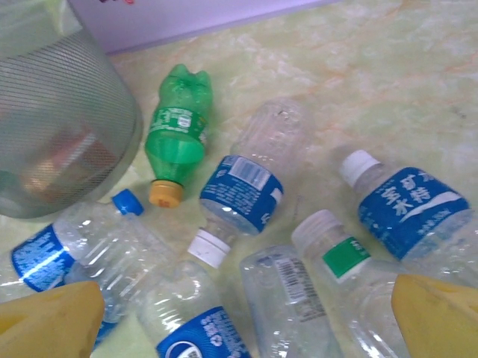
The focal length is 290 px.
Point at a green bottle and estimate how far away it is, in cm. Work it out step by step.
Position in the image: (175, 149)
Endpoints: (149, 129), (204, 143)
Size in the image = sqrt((204 - 149)^2 + (143 - 129)^2) = 57 px
Actual size: about 5.5 cm
Distance = focal length * actual size / size in the image = 290 * 5.5 / 57 = 28.0 cm
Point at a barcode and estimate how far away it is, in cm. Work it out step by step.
Position in the image: (244, 169)
Endpoints: (234, 164), (266, 181)
Size in the image = sqrt((266 - 234)^2 + (181 - 164)^2) = 36 px
Actual size: about 3.0 cm
Distance = focal length * actual size / size in the image = 290 * 3.0 / 36 = 24.2 cm
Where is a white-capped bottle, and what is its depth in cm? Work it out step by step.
Position in the image: (361, 281)
Endpoints: (335, 300), (396, 263)
Size in the image = sqrt((396 - 335)^2 + (300 - 263)^2) = 71 px
Actual size: about 5.0 cm
Distance = focal length * actual size / size in the image = 290 * 5.0 / 71 = 20.4 cm
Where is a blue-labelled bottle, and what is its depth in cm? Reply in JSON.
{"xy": [37, 265], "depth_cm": 24.7}
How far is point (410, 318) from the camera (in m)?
0.084
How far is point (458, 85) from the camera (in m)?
0.305
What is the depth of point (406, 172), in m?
0.207
